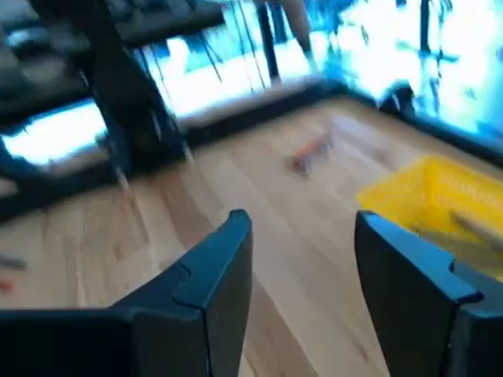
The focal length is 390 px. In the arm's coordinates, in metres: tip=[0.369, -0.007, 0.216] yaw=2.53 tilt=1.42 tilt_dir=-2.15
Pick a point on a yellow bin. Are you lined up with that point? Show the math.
Yellow bin: at (437, 189)
Going straight down, the gripper lands: below the image
Error right in the image ≈ 0.135 m
Error up in the image ≈ 0.273 m
Image right, in the arm's axes = (cos(yaw), sin(yaw)) = (cos(2.53), sin(2.53)) = (-0.819, 0.574)
Image up, in the arm's axes = (-sin(yaw), cos(yaw)) = (-0.574, -0.819)
Move = error right * image right + error up * image up = 0.135 * (-0.819, 0.574) + 0.273 * (-0.574, -0.819) = (-0.267, -0.146) m
Goal = tip + move = (0.369, -0.007) + (-0.267, -0.146) = (0.102, -0.153) m
Distance to move = sqrt((-0.267)^2 + (-0.146)^2) = 0.304 m
Lined up (within 0.02 m)? 0.304 >= 0.02, so no
